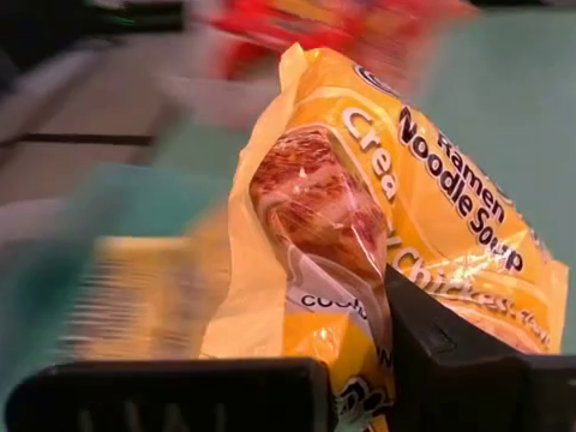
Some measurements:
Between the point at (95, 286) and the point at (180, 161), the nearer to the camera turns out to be the point at (95, 286).
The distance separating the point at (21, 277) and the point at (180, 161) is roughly 169 mm.
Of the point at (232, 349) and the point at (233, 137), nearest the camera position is the point at (232, 349).
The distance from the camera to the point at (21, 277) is 352 mm.
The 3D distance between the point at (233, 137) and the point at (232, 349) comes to 353 mm.
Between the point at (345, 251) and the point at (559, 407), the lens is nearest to the point at (559, 407).
